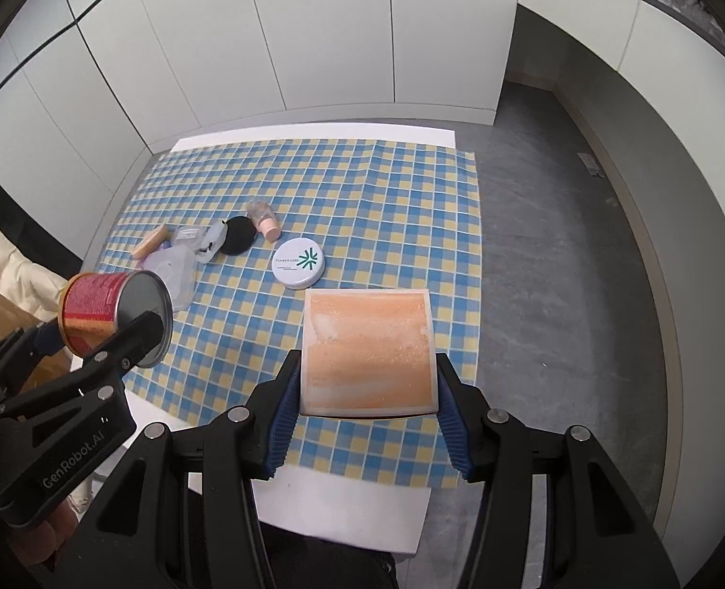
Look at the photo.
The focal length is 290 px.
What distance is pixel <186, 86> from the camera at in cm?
88.5

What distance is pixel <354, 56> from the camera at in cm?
82.7

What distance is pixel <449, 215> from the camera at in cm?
32.9

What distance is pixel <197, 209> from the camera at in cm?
37.4

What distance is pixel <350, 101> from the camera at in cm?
103.2

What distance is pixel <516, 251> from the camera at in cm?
80.6

